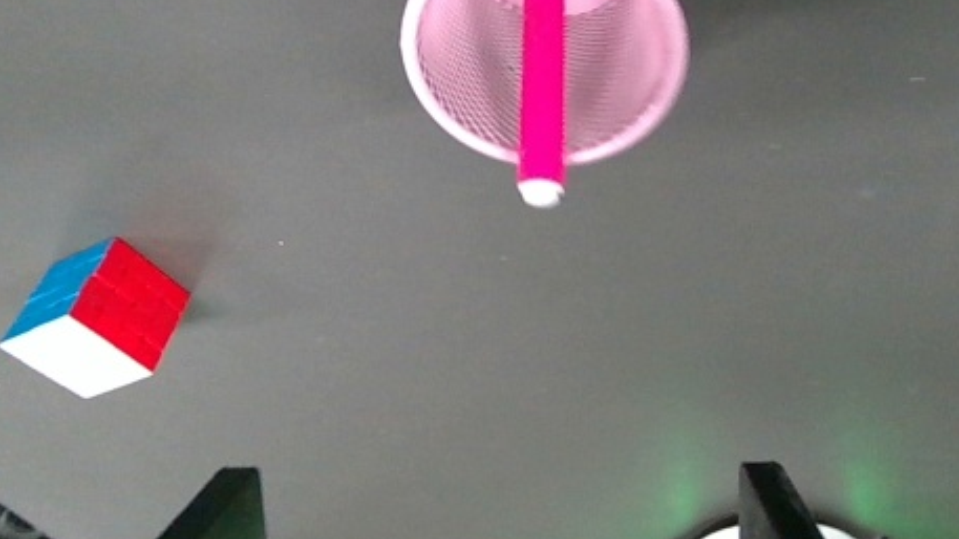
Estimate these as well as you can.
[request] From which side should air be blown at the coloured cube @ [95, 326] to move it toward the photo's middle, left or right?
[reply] Left.
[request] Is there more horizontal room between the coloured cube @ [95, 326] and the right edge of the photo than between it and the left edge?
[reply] Yes.
